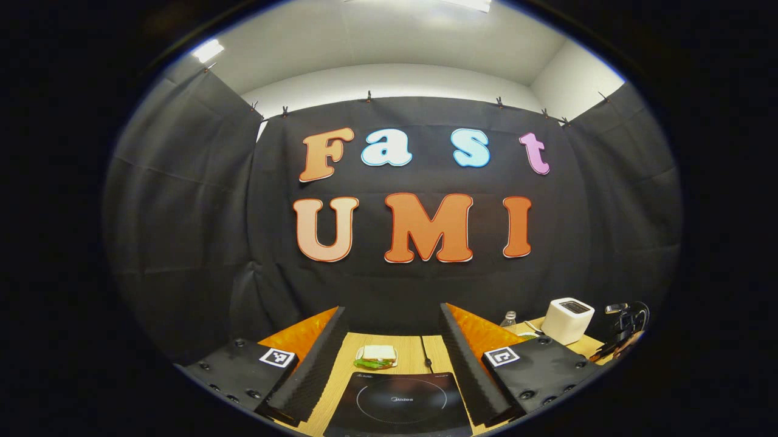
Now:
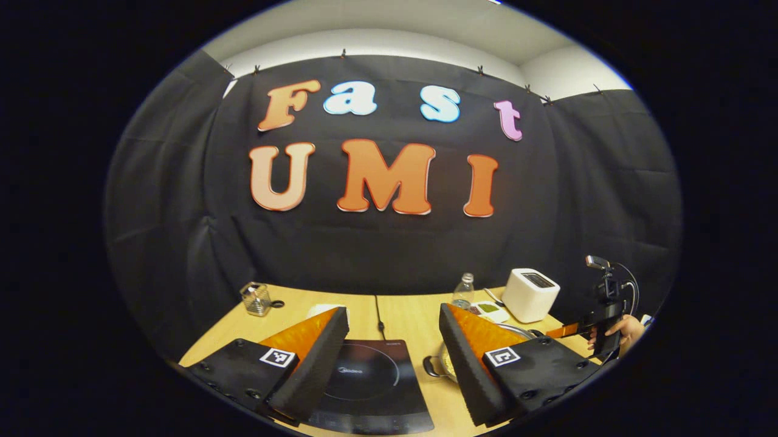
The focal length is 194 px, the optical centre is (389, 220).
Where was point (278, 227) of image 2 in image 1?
[325, 276]
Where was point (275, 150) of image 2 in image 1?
[319, 204]
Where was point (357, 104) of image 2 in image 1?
[393, 155]
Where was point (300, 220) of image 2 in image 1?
[347, 270]
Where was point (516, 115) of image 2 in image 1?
[541, 147]
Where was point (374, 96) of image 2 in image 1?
[408, 145]
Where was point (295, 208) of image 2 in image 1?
[342, 260]
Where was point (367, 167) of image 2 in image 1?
[410, 221]
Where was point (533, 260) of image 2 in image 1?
[570, 289]
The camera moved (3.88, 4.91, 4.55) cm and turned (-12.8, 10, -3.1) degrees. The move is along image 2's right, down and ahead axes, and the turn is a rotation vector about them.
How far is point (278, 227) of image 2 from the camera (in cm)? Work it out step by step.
In image 1: (325, 276)
Lens distortion: too large to triangulate
Depth ~ 70.3 cm
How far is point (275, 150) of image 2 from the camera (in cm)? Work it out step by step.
In image 1: (319, 204)
Lens distortion: too large to triangulate
Depth ~ 63.8 cm
